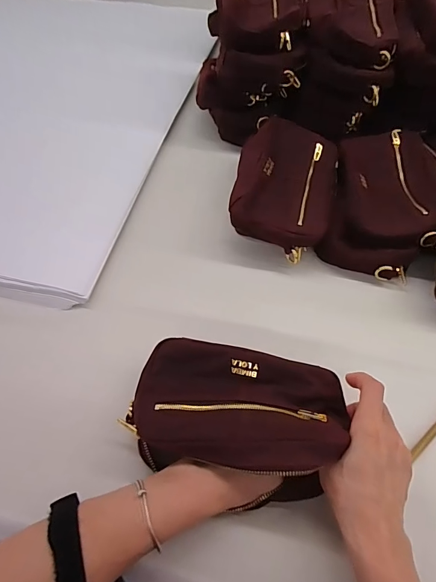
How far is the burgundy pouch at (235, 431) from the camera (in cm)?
34.0
